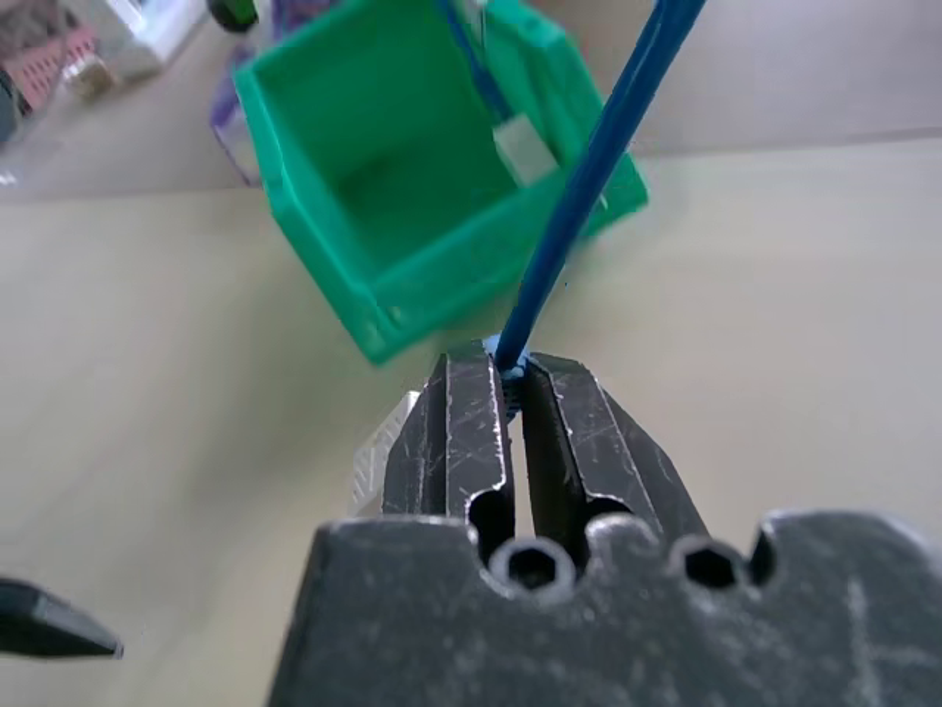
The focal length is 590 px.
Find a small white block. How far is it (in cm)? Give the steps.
Pixel: (517, 150)
Edges: (503, 163), (540, 138)
Size in the image = sqrt((540 - 503)^2 + (163 - 138)^2) = 45 px
Real size: about 1.8 cm
Depth = focal length * real size / size in the image = 590 * 1.8 / 45 = 23.6 cm
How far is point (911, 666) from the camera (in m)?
0.039
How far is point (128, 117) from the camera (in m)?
0.560
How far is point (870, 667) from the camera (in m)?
0.038
